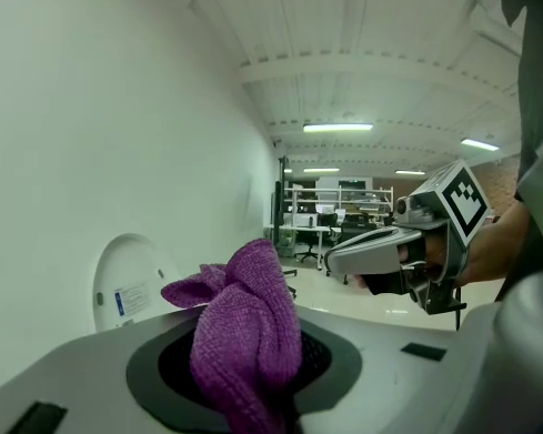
<question>Does point x=96, y=204 sit beyond the 0.2 metres mark from the camera? True or false?</question>
<answer>True.</answer>
<question>Give the 3D distance separating the lid located at x=129, y=286 and point x=210, y=253. Use meters.</question>
<answer>Around 0.83 metres.</answer>
<question>Find the distance between the lid located at x=129, y=286 and the camera. Use meters.</question>
<answer>Around 0.41 metres.</answer>
<question>Measure point x=96, y=204 to point x=229, y=83, straight line. Use meters.</question>
<answer>Around 1.81 metres.</answer>
<question>Quick one: depth of point x=229, y=83 in meters?</question>
<answer>Around 1.52 metres.</answer>
